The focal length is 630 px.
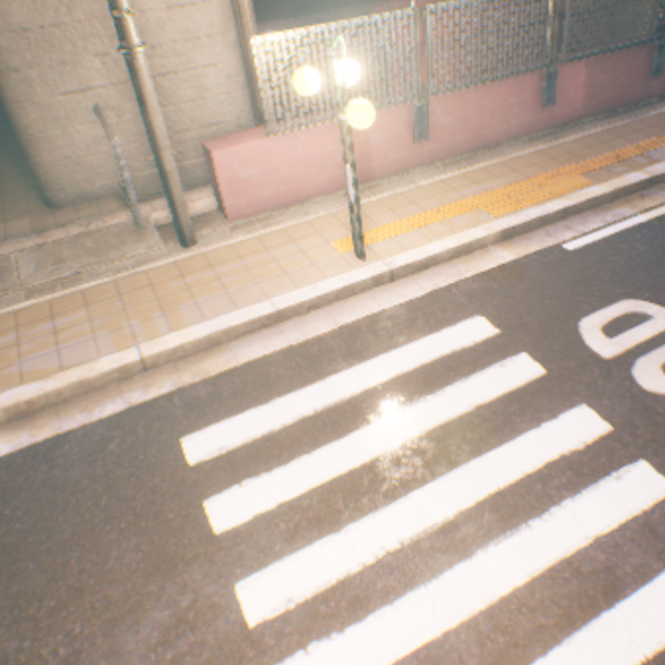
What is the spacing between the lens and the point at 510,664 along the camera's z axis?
389 centimetres

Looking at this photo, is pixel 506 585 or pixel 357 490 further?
pixel 357 490

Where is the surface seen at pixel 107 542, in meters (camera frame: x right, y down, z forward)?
(-1.63, 1.53, 5.03)

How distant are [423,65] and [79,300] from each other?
16051 millimetres

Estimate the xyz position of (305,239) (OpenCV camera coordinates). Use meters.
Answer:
(-0.29, -1.19, 7.83)

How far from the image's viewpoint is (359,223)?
22.8ft

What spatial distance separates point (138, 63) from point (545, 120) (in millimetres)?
6192

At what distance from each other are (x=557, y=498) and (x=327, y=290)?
328 cm

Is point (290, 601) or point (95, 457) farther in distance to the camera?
point (95, 457)

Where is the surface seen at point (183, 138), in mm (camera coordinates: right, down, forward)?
(-2051, -2769, 8977)

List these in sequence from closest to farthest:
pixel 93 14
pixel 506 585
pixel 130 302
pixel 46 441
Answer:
pixel 506 585
pixel 46 441
pixel 130 302
pixel 93 14

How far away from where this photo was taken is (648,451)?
490 centimetres

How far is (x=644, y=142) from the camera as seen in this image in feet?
29.4

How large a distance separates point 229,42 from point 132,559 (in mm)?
6699

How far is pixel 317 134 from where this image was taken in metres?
8.12

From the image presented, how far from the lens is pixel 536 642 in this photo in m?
3.95

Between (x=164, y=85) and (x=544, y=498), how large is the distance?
7061 mm

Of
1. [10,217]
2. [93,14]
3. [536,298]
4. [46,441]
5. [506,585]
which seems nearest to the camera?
[506,585]

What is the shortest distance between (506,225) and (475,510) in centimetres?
400

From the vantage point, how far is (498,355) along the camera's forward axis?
6.02m

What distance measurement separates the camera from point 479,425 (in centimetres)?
537

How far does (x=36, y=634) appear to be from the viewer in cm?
454

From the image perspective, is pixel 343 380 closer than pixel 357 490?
No
